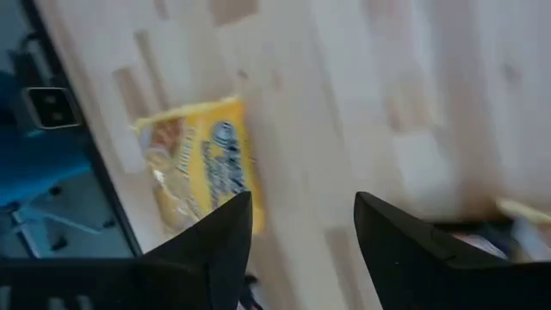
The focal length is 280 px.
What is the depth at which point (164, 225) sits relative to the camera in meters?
0.283

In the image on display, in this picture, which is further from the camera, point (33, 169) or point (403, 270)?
point (33, 169)

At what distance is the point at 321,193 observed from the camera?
281 mm

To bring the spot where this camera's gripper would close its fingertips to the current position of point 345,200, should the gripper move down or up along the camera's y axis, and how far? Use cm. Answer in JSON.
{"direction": "down", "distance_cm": 2.5}

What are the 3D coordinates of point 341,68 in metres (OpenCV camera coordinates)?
(0.057, -0.080, 0.251)

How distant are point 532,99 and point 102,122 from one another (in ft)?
1.381

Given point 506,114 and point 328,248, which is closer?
point 506,114

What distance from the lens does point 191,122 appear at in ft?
0.863

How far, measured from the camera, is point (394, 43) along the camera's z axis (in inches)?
9.37

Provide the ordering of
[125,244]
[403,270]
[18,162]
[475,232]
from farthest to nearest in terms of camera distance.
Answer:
[125,244] > [18,162] > [475,232] > [403,270]

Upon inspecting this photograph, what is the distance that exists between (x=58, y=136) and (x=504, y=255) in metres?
0.441

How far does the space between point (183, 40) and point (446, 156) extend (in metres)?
0.273

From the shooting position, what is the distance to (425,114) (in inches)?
9.67

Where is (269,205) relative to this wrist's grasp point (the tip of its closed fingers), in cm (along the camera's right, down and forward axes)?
(-2.1, 3.3, 18.7)

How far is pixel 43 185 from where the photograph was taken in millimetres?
287

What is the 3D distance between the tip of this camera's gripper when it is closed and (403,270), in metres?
0.043

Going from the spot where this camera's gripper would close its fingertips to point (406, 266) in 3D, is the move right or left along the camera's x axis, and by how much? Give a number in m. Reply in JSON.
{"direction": "right", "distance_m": 0.023}

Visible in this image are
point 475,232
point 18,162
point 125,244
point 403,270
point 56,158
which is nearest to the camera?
point 403,270

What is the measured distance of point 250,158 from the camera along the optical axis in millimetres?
267

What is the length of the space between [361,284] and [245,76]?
0.813 feet

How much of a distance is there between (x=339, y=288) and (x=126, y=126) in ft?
0.976

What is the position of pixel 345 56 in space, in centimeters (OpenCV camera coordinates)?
(6.0, -9.0, 24.8)

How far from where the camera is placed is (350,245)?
288 millimetres

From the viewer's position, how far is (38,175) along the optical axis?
0.281m

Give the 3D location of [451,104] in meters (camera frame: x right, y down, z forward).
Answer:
(0.150, -0.046, 0.240)

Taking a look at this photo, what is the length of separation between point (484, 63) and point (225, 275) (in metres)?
0.263
